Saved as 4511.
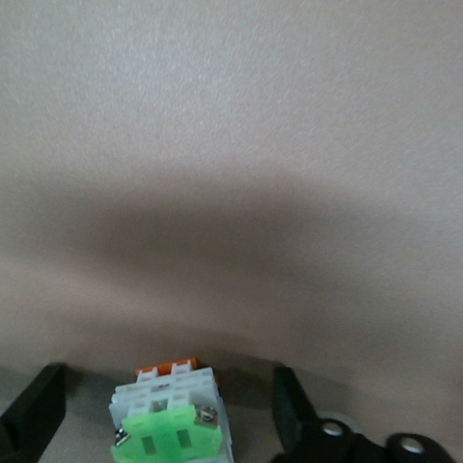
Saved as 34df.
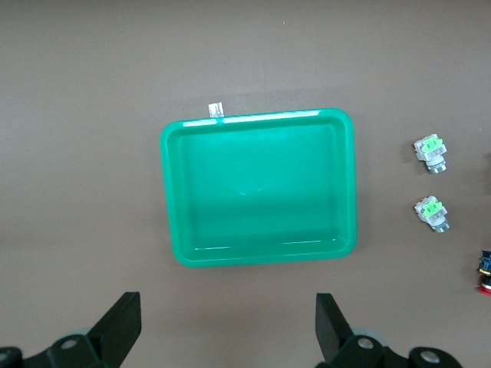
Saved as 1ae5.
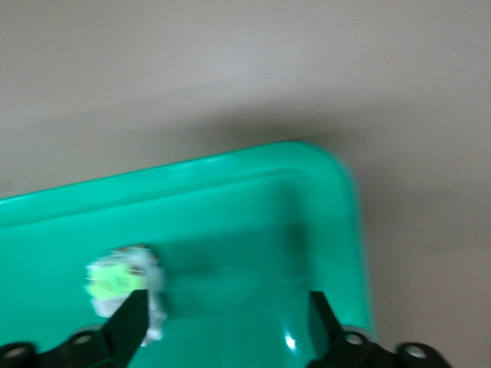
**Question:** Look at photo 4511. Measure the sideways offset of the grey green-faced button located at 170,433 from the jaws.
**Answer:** right by 0.1 in

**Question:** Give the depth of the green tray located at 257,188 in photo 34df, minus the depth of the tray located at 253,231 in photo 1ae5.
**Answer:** 13.5 in

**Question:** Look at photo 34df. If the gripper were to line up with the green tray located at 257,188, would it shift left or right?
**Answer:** right

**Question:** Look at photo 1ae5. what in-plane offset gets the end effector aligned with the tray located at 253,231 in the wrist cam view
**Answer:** right by 0.6 in, up by 1.1 in

